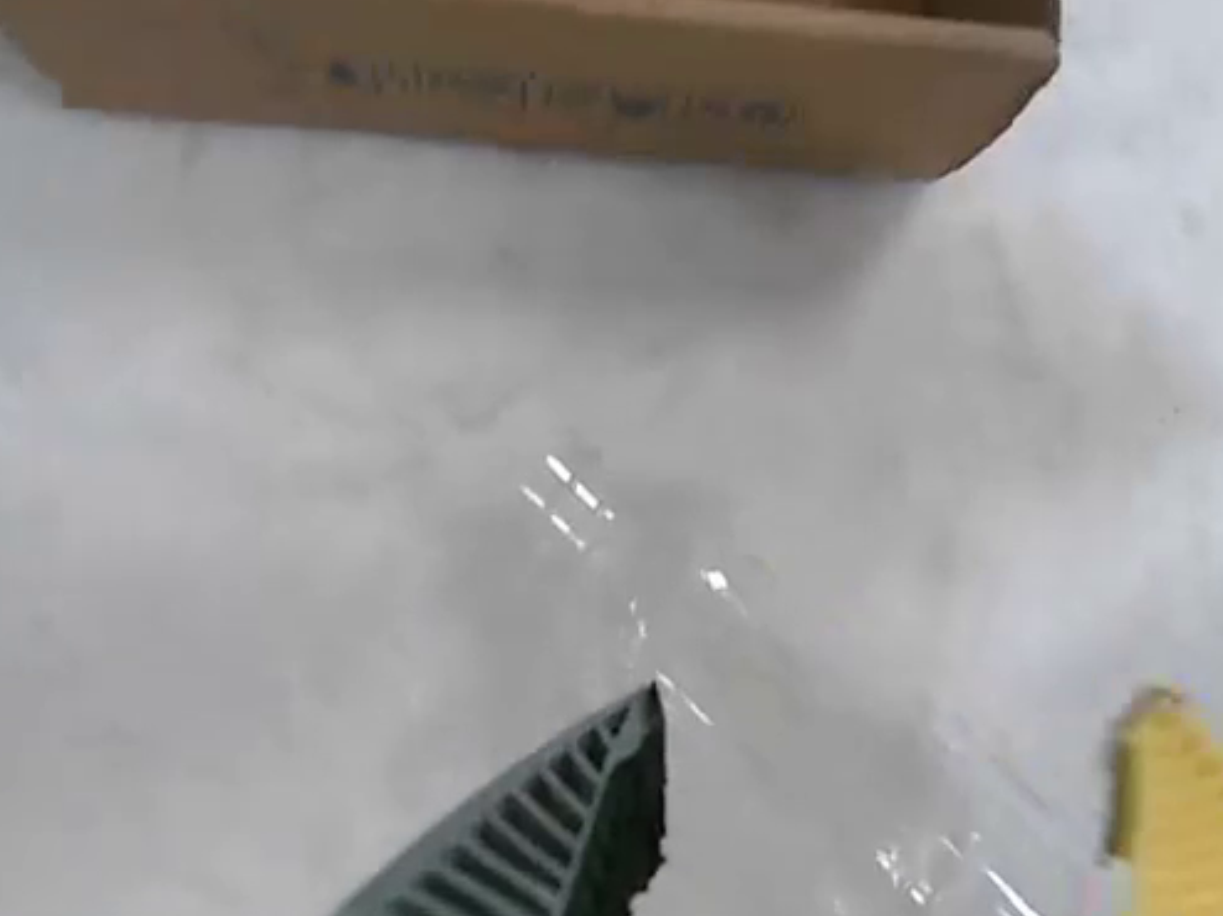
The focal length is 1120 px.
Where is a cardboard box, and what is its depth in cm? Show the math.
Location: (538, 82)
Endpoints: (23, 50), (1058, 50)
Apparent span = 1058 - 23 = 1035 px
Real span ≈ 15.6 cm
Distance = focal length * real span / apparent span = 1120 * 15.6 / 1035 = 16.9 cm
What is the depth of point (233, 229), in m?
0.197
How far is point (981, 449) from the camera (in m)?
0.214
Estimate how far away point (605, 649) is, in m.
0.199
